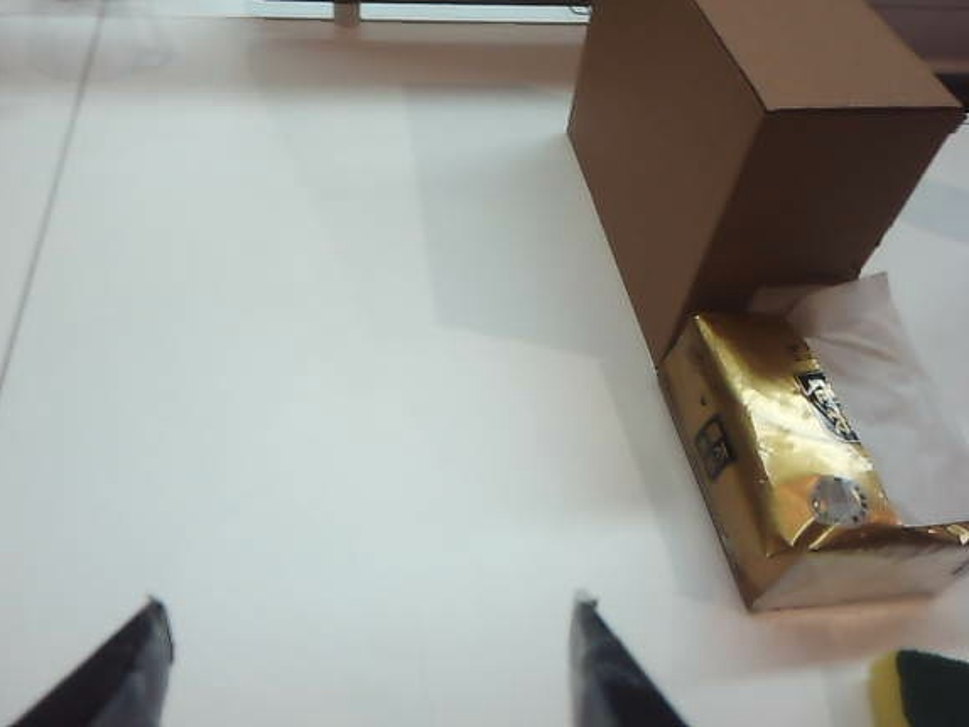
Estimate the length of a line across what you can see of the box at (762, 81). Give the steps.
True size ≈ 20.9 cm
Edges: (584, 174), (881, 20)
Apparent size = sqrt((881 - 584)^2 + (174 - 20)^2) = 335 px
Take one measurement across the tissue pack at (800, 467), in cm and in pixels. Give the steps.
True size ≈ 8.0 cm
Edges: (721, 539), (852, 422)
Apparent size = sqrt((852 - 721)^2 + (539 - 422)^2) = 176 px
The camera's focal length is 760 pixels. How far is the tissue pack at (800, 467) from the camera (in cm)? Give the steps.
Distance = focal length * true size / apparent size = 760 * 8.0 / 176 = 34.5 cm
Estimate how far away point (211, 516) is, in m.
0.364
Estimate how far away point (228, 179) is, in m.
0.528
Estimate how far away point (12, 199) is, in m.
0.495
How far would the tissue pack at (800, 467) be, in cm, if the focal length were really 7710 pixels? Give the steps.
Distance = focal length * true size / apparent size = 7710 * 8.0 / 176 = 350.5 cm
